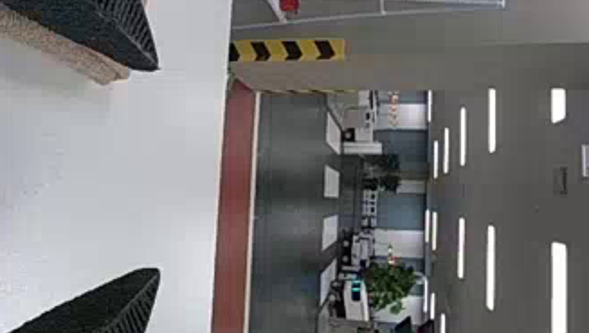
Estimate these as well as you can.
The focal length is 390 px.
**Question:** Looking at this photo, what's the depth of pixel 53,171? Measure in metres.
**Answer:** 0.322 metres

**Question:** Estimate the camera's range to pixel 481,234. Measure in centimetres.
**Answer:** 656.3 centimetres

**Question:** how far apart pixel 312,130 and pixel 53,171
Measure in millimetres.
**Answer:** 5565 millimetres

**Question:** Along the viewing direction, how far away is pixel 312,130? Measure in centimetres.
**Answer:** 584.0 centimetres

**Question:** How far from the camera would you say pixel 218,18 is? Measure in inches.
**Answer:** 23.5 inches

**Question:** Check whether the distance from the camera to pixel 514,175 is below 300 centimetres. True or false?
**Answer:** False

